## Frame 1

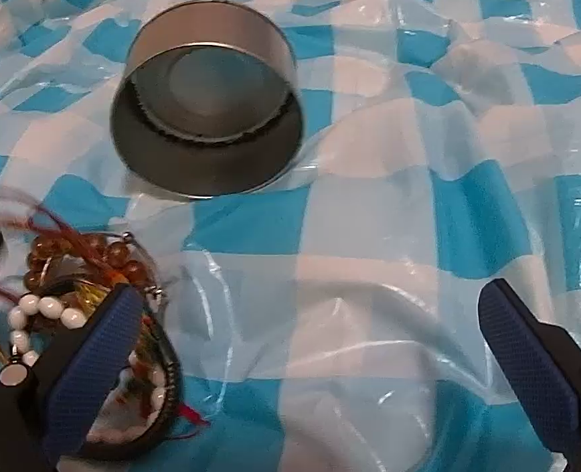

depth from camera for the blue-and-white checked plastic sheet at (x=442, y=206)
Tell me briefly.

It's about 18.2 cm away.

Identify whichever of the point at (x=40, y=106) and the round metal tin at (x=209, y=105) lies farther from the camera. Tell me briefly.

The point at (x=40, y=106) is deeper.

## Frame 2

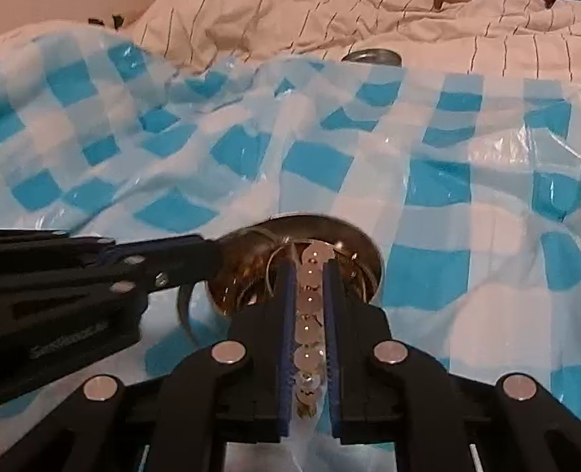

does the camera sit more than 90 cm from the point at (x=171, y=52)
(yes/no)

no

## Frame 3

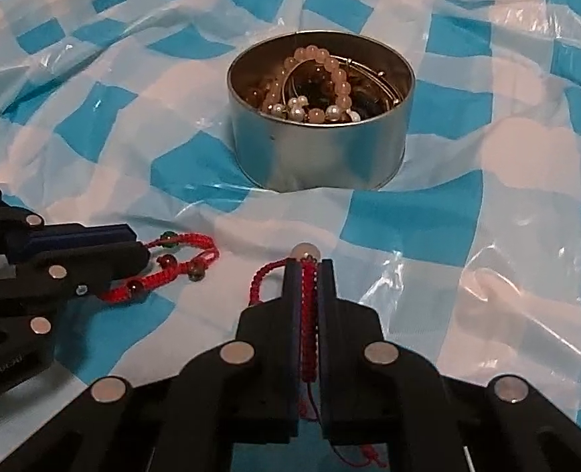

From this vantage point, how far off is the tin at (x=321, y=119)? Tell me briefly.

It's about 18.9 cm away.

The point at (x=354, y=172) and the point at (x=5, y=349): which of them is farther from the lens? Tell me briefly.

The point at (x=354, y=172) is the more distant one.

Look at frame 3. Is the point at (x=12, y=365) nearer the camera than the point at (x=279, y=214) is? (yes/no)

yes

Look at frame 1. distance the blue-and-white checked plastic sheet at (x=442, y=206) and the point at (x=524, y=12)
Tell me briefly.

About 31.1 cm, straight-line.

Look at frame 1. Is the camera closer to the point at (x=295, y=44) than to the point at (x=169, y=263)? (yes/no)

no

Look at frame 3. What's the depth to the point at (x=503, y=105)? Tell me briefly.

The depth is 23.4 cm.

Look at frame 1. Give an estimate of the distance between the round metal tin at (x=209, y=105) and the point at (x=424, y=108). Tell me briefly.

It's about 13.2 cm.

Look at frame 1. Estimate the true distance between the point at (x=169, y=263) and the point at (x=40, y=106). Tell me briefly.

That's roughly 22.0 cm.

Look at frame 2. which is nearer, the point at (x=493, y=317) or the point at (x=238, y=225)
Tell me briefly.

I'd say the point at (x=493, y=317).

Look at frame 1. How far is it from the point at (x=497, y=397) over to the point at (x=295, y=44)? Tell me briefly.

I'd say 31.4 cm.

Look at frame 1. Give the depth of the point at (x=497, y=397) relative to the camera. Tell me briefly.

Roughly 13.0 cm from the viewpoint.

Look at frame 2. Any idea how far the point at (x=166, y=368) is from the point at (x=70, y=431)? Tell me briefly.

Somewhere around 16.9 cm.

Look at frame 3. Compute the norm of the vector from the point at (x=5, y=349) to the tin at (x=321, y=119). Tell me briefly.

Approximately 16.3 cm.

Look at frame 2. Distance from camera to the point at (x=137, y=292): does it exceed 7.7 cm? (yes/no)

yes

